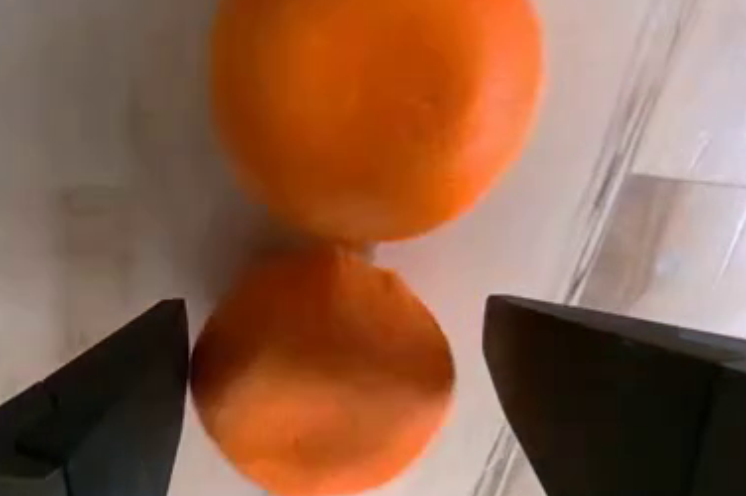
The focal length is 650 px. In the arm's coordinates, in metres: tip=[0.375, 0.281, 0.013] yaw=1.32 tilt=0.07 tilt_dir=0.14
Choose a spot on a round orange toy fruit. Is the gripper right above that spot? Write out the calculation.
Round orange toy fruit: at (322, 360)
Where the gripper would land: (342, 325)
Gap right in the picture ≈ -0.005 m
Gap up in the picture ≈ 0.004 m
Picture right, in the arm's axes = (cos(yaw), sin(yaw)) = (cos(1.32), sin(1.32)) = (0.248, 0.969)
Picture up, in the arm's axes = (-sin(yaw), cos(yaw)) = (-0.969, 0.248)
Move = gap right * picture right + gap up * picture up = -0.005 * (0.248, 0.969) + 0.004 * (-0.969, 0.248) = (-0.005, -0.004) m
Target = tip + move = (0.375, 0.281) + (-0.005, -0.004) = (0.370, 0.277) m
Distance to move = sqrt((-0.005)^2 + (-0.004)^2) = 0.006 m
Lined up (within 0.02 m)? 0.006 < 0.02, so yes
